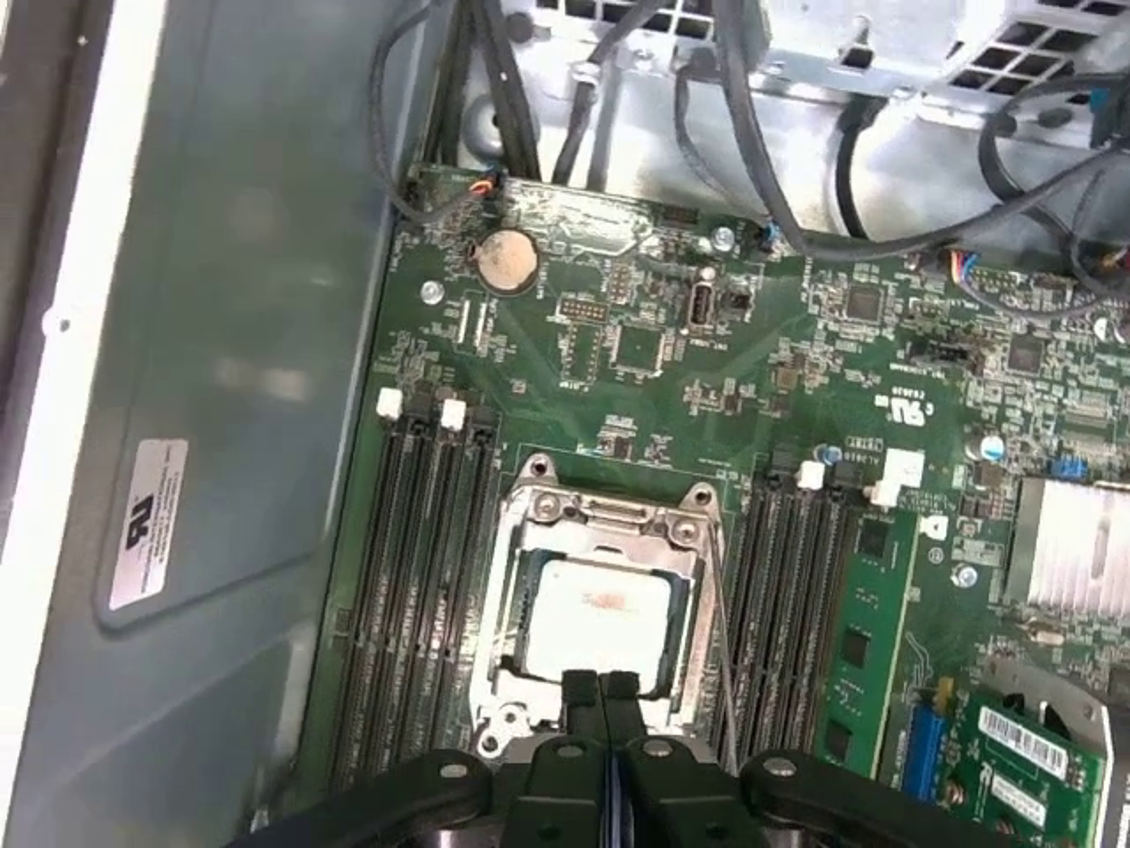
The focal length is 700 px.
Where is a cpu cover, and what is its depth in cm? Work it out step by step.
Location: (608, 529)
Endpoints: (484, 600), (710, 637)
Span in the image = √((710 - 484)² + (637 - 600)²) = 229 px
Actual span ≈ 7.7 cm
Distance = focal length · actual span / span in the image = 700 · 7.7 / 229 = 23.5 cm
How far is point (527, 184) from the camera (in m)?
0.239
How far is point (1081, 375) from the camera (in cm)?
23.9
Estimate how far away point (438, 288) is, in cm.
23.6
